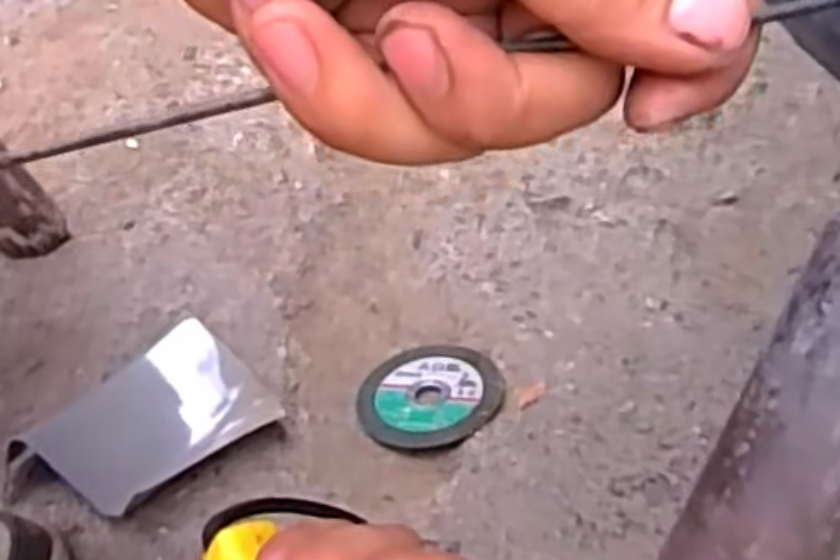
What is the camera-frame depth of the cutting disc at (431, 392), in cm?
64.8
